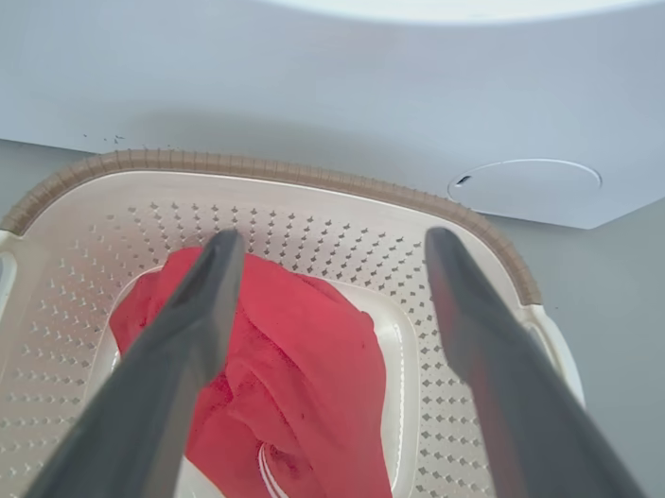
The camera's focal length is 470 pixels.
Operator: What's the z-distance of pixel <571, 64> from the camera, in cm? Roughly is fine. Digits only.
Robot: 23
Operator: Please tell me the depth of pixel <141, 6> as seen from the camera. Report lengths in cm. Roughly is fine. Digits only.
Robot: 22
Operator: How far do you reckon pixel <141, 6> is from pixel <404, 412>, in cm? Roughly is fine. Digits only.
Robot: 34
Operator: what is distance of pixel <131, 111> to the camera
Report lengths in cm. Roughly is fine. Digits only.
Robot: 32
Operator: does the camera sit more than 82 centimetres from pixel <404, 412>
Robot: nope
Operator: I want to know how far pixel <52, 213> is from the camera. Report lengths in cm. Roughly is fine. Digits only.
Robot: 26
